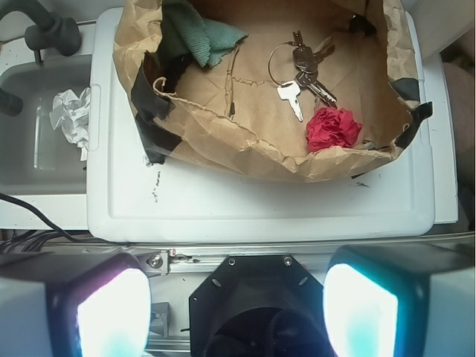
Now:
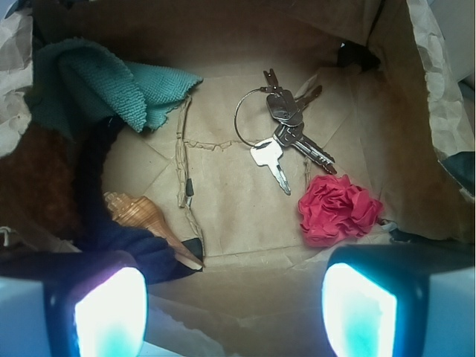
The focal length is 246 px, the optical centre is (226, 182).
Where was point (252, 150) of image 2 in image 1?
[278, 88]
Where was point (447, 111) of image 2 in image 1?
[398, 54]
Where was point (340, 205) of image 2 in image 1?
[334, 124]
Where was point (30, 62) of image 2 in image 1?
[160, 6]
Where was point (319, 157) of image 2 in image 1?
[326, 96]
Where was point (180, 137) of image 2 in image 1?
[229, 73]
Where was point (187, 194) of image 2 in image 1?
[231, 112]
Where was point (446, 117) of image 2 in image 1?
[397, 58]
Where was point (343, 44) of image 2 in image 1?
[354, 16]
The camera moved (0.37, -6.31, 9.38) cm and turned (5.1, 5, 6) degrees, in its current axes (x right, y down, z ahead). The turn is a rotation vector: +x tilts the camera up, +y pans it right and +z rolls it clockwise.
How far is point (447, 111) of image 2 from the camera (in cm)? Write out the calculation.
Match in image 1: (398, 54)
Lens distortion: too large to triangulate
Depth by eye ~ 10.7 cm
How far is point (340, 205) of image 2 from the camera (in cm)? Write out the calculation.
Match in image 1: (334, 124)
Lens distortion: small
With the camera's turn undone = (334, 124) rotated by (-5.1, -5, -6) degrees = (303, 139)
Disparity in y = 139 - 205 = -66 px
Pixels from centre = 139 - 182 = -43 px
Depth = (focal length * move down - pixels from centre * move ahead) / disparity = (246 * (-6.31) - (-43) * 9.38) / (-66) = (-1552.26 - (-403.34)) / (-66) = -1148.92 / (-66) = 17.4 cm
